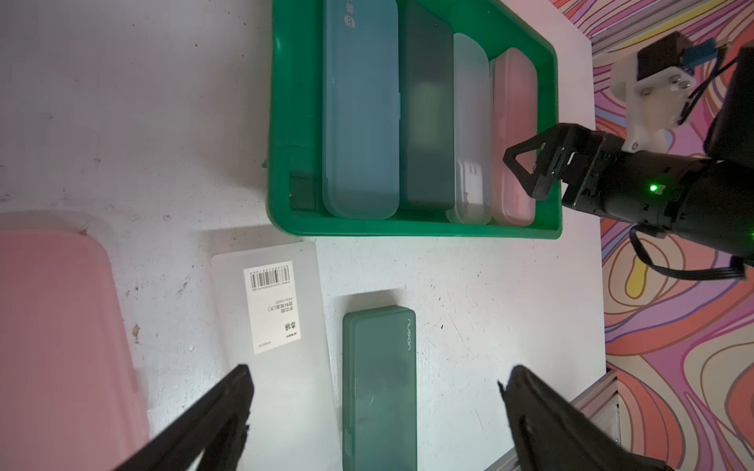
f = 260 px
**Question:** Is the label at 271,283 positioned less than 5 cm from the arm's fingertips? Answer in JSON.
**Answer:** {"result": false}

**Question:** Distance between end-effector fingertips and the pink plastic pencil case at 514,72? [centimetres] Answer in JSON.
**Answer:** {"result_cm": 38}

